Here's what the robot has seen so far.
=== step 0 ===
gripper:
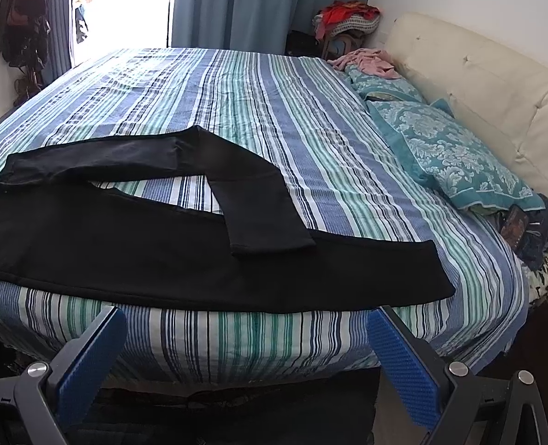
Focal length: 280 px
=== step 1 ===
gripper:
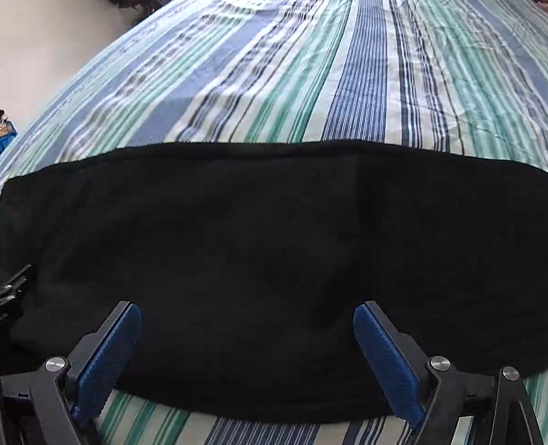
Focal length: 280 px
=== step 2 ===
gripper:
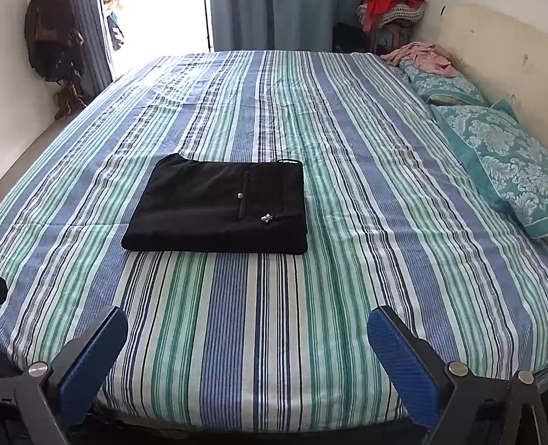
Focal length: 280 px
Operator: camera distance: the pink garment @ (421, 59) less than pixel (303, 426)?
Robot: no
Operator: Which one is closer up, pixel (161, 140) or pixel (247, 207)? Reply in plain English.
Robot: Pixel (247, 207) is nearer the lens.
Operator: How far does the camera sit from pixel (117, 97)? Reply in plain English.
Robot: Around 1016 millimeters.
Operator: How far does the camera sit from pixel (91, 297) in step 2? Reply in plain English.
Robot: Roughly 377 millimeters.
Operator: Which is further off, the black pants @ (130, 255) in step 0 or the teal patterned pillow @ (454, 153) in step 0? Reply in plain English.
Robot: The teal patterned pillow sits farther back.
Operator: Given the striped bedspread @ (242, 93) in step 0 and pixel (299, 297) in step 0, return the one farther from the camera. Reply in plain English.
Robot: The striped bedspread @ (242, 93) in step 0 is further away.
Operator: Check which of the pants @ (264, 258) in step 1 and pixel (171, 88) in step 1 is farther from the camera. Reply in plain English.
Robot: Pixel (171, 88) in step 1 is farther.
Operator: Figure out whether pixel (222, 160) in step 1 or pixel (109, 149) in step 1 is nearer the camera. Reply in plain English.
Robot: pixel (222, 160) in step 1
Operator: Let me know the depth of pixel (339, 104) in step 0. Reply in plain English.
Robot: That's 1063 millimeters.
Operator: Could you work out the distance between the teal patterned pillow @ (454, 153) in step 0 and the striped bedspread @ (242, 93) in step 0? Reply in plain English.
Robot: Estimated: 755 millimeters.
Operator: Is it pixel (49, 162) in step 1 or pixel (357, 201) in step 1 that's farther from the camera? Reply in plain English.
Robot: I'd go with pixel (49, 162) in step 1.
